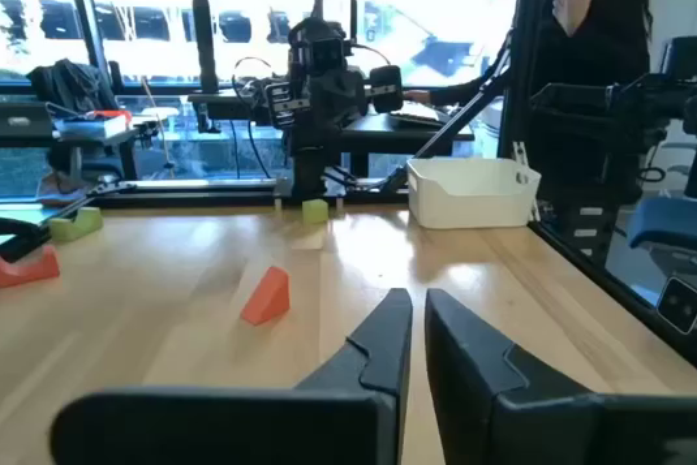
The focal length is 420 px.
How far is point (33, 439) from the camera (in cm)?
28.5
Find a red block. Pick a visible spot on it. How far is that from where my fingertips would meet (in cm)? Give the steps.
Where the fingertips would meet: at (418, 308), depth ≈ 11.0 cm
Red block: at (269, 304), depth ≈ 42.1 cm
Forward = object depth − fingertip depth = 42.1 − 11.0 = 31.1 cm
Right of the fingertips ≈ -12.0 cm
Down from the fingertips ≈ 5.0 cm
Straight-line distance = √(forward² + right² + down²) = √(31.1² + (-12.0)² + 5.0²) = 33.7 cm
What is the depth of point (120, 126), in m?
1.95
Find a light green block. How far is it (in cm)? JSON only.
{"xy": [67, 229], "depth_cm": 58.5}
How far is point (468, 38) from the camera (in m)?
3.20
